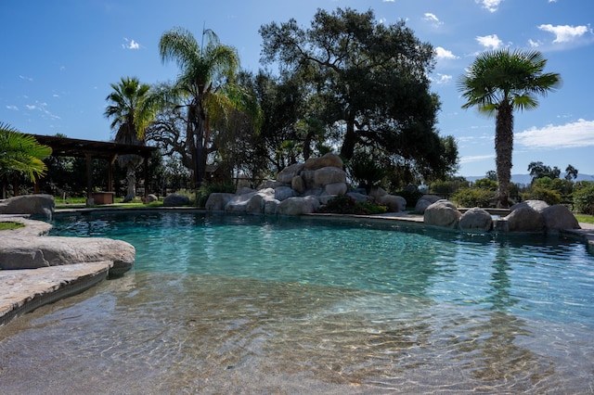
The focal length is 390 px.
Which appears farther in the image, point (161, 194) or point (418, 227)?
point (161, 194)

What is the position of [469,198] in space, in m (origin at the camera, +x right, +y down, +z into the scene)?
(7.82, 0.06, 17.72)

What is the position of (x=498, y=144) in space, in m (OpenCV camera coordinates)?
(8.28, -2.19, 16.00)

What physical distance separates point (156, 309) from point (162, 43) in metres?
19.1

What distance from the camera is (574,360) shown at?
122 inches

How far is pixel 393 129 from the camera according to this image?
2378 cm

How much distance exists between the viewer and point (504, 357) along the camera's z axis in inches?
123

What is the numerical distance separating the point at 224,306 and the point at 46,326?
169 centimetres

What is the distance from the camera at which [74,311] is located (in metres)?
4.14

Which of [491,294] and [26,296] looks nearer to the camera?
[26,296]

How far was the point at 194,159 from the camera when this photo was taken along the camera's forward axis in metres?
21.2

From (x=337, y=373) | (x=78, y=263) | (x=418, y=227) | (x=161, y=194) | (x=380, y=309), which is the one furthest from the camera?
(x=161, y=194)

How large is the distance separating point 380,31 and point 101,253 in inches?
888

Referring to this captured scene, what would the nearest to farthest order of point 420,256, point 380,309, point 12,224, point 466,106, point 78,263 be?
point 380,309 < point 78,263 < point 420,256 < point 12,224 < point 466,106

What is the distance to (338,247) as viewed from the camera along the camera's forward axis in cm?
877

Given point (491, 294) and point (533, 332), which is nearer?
point (533, 332)

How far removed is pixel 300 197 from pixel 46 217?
31.6ft

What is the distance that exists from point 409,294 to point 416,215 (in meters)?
10.6

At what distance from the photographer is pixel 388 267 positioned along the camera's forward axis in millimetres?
6691

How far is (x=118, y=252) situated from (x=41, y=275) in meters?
1.38

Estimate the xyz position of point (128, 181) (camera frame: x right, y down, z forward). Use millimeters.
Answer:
(-11108, -1071, 25719)

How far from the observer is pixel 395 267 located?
22.0 feet

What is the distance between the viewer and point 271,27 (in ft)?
83.1
